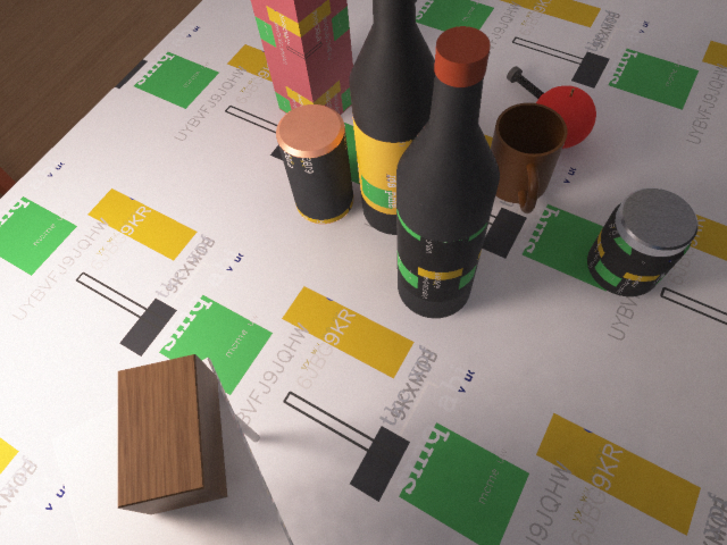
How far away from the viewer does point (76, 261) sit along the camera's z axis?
0.614 meters

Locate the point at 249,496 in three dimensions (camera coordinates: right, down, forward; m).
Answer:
(-0.072, 0.141, 0.349)

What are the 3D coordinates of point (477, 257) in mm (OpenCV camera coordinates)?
(98, -13, 478)

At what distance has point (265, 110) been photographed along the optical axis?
2.304 ft

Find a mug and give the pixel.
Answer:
(531, 137)

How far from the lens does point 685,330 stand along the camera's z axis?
1.758 feet

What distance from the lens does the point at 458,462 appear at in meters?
0.492

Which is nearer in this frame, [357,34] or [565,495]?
[565,495]

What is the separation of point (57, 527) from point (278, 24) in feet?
1.690

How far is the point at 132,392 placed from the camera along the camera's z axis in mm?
335

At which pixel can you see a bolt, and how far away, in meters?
(523, 82), 0.682 meters

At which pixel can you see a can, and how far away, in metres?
(317, 162), 0.520 metres

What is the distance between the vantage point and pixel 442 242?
42.5 cm

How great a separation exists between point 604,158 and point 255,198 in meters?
0.405

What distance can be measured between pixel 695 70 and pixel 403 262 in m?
0.491

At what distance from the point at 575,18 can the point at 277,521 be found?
2.375ft

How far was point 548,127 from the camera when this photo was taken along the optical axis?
1.930ft

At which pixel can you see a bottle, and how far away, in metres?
(446, 183), 0.377 metres

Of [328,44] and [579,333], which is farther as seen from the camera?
[328,44]

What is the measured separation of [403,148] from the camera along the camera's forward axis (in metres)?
0.480

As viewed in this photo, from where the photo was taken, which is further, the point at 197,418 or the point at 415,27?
the point at 415,27
